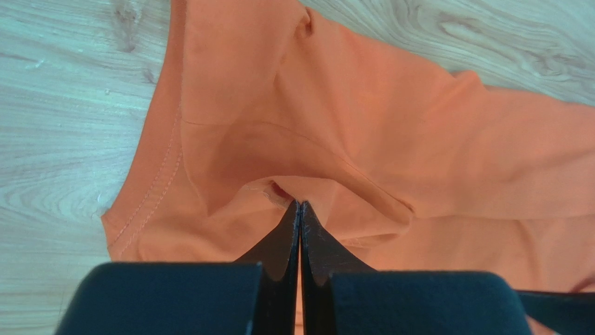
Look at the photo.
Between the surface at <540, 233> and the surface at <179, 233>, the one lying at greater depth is the surface at <540, 233>.
